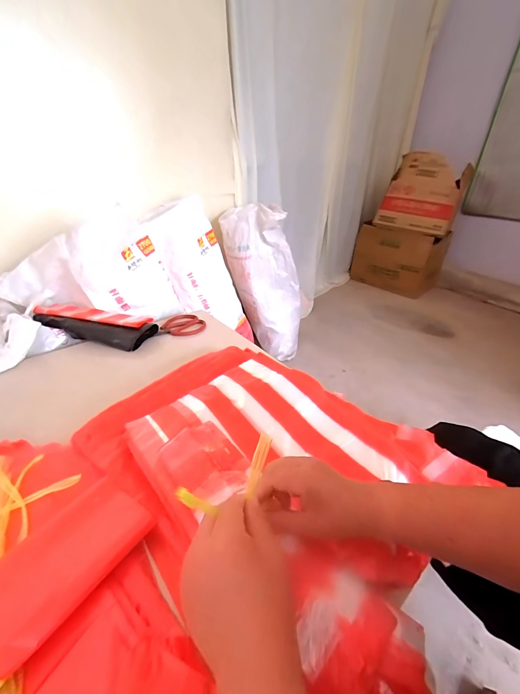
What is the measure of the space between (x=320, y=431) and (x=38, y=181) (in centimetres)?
155.7

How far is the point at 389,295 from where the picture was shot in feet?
7.378

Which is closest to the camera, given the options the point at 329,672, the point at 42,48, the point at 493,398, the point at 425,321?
the point at 329,672

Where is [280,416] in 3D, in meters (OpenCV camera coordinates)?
(0.035, 0.118, 0.516)

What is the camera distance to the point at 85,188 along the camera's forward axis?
1.422 metres

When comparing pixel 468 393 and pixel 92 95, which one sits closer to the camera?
pixel 92 95

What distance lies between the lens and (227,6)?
1.131m

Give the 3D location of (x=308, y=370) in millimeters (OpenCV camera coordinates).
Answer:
(226, 113, 1424)

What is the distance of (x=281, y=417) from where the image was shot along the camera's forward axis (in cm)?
51.6

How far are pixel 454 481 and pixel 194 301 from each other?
3.056ft

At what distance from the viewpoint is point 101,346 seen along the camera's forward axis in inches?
31.83

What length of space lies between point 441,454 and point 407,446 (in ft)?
0.160

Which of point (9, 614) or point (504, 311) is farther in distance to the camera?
point (504, 311)

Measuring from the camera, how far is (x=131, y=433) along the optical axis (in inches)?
18.64

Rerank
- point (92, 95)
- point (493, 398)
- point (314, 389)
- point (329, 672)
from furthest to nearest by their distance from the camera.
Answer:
point (493, 398) > point (92, 95) > point (314, 389) > point (329, 672)

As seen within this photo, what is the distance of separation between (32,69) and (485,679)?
2057mm

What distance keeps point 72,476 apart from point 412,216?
2263mm

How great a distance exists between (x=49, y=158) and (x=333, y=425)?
5.077ft

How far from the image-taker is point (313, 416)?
52.3cm

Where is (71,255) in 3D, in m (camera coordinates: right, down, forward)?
(-0.497, -0.242, 0.800)

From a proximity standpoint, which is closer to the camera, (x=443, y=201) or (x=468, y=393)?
(x=468, y=393)

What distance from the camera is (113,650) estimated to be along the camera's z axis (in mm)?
285

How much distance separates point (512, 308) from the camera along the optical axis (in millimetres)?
2134
